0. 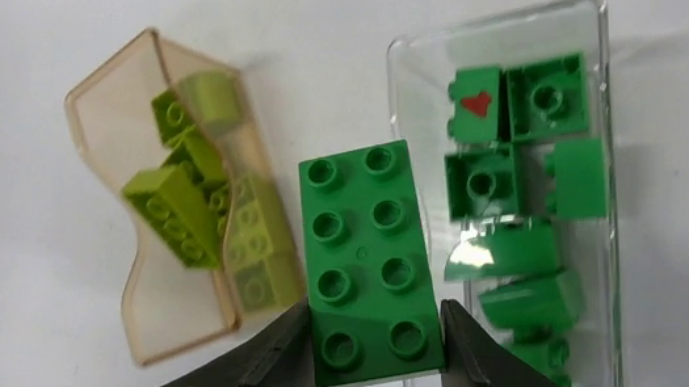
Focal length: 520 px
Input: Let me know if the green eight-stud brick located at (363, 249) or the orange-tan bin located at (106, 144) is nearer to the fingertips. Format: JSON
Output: {"answer": "green eight-stud brick"}
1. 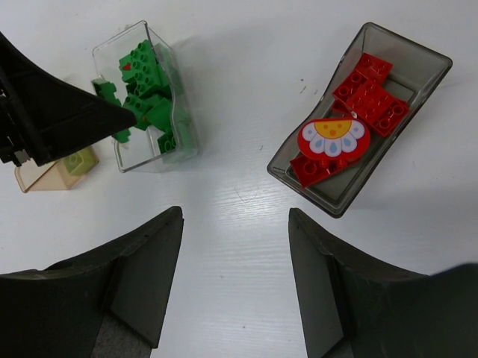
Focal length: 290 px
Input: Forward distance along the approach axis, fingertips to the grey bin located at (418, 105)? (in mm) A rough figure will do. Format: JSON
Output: {"answer_mm": 123}
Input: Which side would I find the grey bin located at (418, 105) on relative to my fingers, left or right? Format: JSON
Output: {"answer": "right"}
